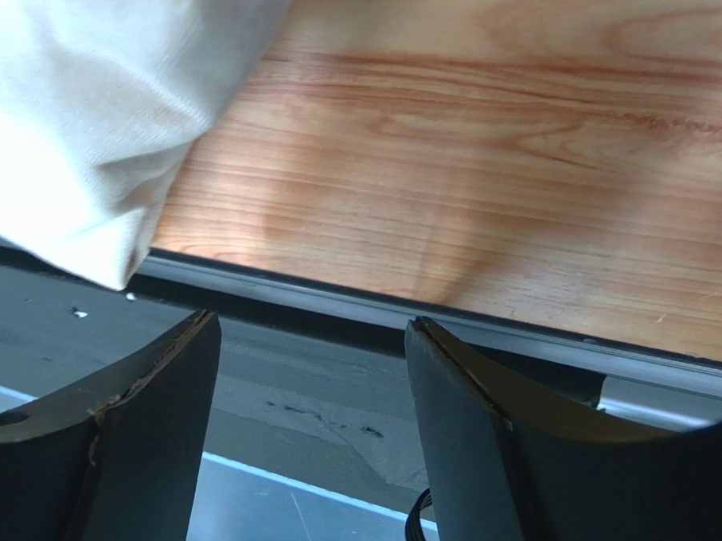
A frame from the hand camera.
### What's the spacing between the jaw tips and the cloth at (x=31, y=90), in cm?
9.0

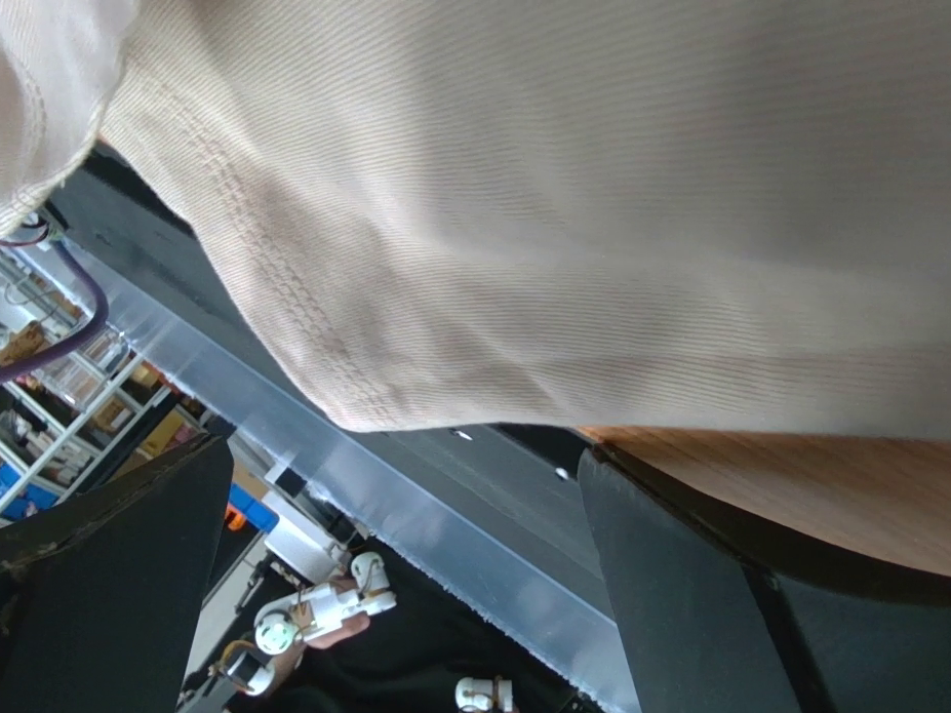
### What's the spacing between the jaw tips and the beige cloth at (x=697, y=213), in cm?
9.0

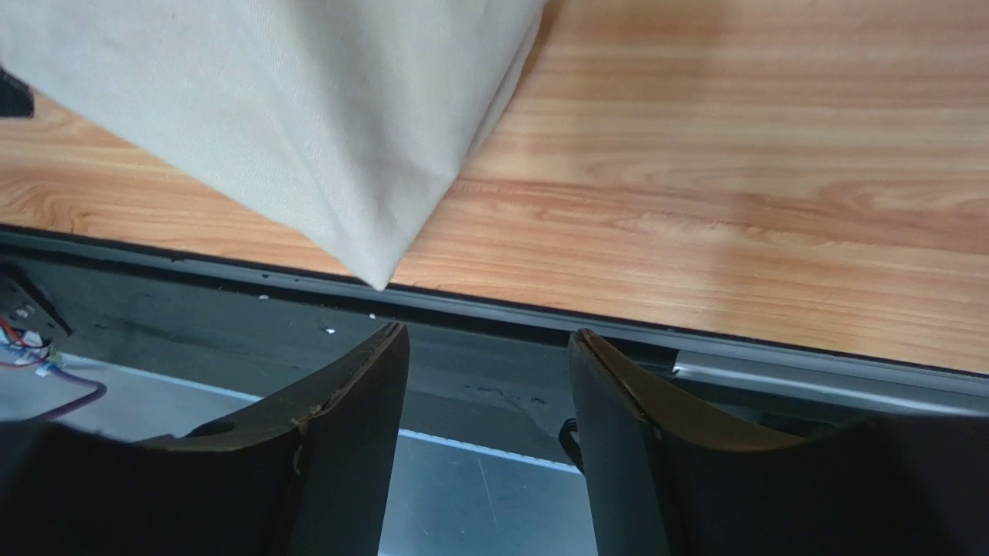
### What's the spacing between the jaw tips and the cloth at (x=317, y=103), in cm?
9.0

